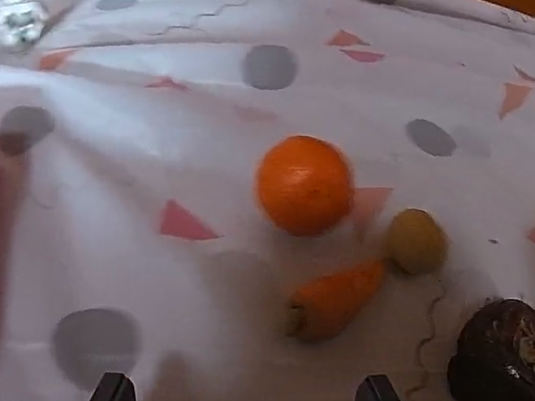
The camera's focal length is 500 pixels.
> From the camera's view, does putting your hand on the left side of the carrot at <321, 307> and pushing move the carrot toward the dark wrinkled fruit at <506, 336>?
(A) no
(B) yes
(B)
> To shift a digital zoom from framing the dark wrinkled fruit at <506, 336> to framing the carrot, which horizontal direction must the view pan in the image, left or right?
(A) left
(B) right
(A)
